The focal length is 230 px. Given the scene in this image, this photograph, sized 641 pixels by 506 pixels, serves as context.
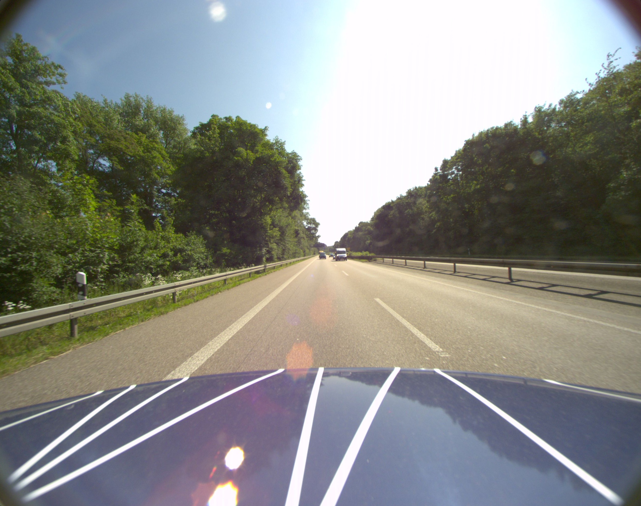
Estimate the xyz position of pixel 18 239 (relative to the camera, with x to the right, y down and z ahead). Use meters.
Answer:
(-6.38, -0.33, 4.74)

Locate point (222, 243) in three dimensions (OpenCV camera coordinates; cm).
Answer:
(-700, -86, 1582)

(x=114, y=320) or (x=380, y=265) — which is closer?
(x=114, y=320)

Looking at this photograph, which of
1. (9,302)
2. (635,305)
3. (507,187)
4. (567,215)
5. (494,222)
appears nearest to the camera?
(9,302)

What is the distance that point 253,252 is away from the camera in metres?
21.0

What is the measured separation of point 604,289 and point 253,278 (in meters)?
16.5

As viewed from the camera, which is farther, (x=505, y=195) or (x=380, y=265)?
(x=505, y=195)

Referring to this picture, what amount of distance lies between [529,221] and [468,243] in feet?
36.6

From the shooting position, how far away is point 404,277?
13707 mm

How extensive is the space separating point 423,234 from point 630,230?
35.5 metres

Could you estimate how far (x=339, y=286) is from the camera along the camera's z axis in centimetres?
1110

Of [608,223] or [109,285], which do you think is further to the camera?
[608,223]

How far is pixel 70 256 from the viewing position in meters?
6.39

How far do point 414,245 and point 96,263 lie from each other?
197 feet

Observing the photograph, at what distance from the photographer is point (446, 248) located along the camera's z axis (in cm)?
4482

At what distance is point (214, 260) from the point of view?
45.9 feet

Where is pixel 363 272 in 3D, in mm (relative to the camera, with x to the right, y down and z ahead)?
(3286, 1343, 17654)

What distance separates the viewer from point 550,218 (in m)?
23.7

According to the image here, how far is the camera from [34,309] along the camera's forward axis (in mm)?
5380

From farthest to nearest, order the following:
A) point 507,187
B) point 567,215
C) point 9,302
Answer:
point 507,187
point 567,215
point 9,302

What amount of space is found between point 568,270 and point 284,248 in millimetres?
30606

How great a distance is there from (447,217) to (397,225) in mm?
34306

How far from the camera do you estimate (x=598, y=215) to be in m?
18.3
